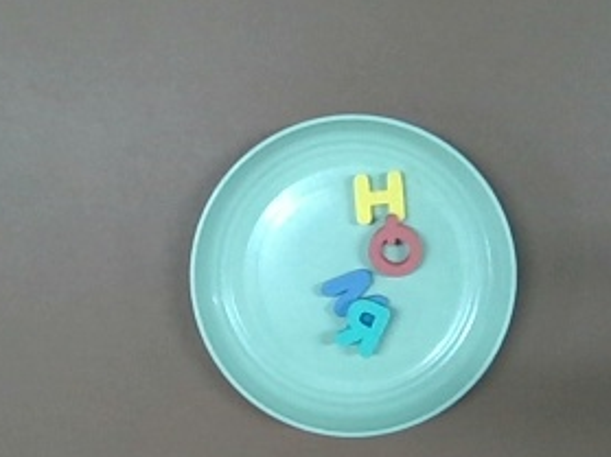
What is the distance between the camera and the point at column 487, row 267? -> 20.9 inches
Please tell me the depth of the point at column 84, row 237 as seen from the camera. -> 21.9 inches
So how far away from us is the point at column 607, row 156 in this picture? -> 21.2 inches
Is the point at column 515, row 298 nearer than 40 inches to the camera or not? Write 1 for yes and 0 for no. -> 1
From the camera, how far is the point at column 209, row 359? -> 21.8 inches
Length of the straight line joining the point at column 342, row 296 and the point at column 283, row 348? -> 2.0 inches
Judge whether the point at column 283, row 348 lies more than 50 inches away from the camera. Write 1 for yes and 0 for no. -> 0
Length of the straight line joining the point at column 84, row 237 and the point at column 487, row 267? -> 10.2 inches
